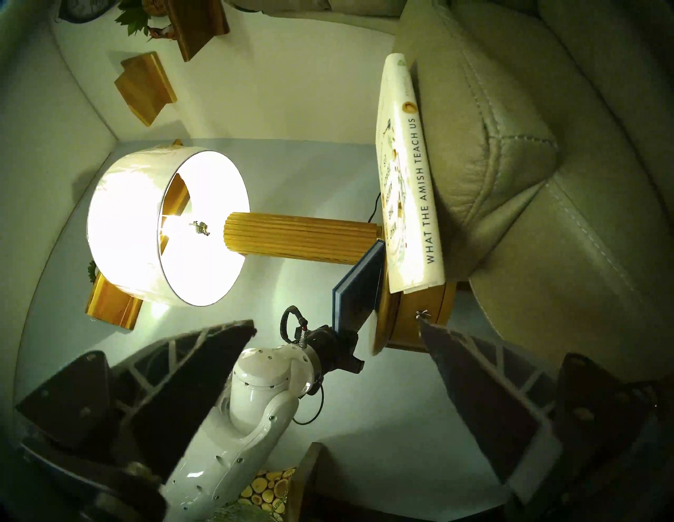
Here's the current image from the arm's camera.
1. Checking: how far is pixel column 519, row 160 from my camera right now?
121mm from the camera.
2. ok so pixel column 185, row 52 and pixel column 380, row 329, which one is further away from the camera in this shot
Looks like pixel column 185, row 52.
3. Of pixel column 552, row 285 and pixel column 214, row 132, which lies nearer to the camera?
It's pixel column 552, row 285.
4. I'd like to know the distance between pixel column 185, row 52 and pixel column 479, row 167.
They're about 1131mm apart.
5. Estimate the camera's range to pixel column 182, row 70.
1089mm.
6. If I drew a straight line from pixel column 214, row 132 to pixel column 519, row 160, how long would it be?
I get 1694mm.
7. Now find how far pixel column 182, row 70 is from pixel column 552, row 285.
I get 1597mm.
